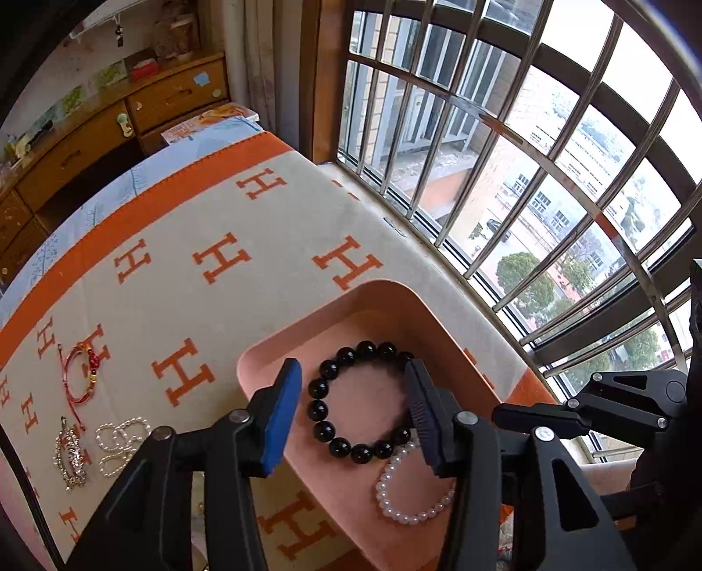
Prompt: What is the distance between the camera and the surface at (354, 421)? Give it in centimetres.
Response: About 18.0 cm.

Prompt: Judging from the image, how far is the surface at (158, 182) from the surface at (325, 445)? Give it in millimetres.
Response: About 377 mm.

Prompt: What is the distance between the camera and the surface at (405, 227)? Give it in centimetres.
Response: Close to 74.8 cm.

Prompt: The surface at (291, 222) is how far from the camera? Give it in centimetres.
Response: I'd say 25.9 cm.

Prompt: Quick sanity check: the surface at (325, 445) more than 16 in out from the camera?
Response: nope

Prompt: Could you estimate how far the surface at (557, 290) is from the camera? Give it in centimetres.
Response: That's 44.9 cm.

